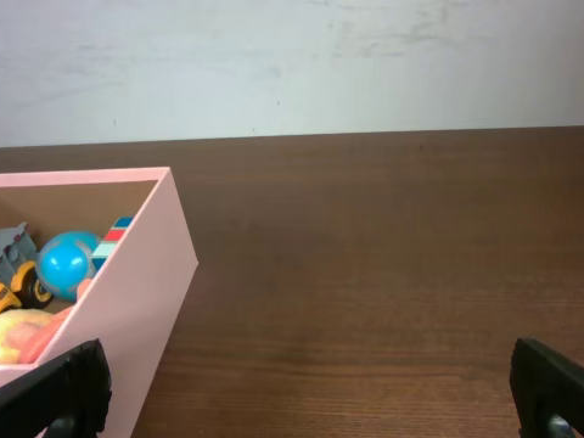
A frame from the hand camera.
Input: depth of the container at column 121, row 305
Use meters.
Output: 0.24 m or so.
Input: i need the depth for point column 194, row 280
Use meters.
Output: The depth is 0.36 m.
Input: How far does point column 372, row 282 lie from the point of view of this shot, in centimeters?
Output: It's 34 cm away.
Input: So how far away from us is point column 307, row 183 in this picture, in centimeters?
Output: Point column 307, row 183 sits about 49 cm away.
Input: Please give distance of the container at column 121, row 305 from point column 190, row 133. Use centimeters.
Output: Estimated: 44 cm.
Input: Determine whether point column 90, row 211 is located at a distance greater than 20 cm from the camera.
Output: yes
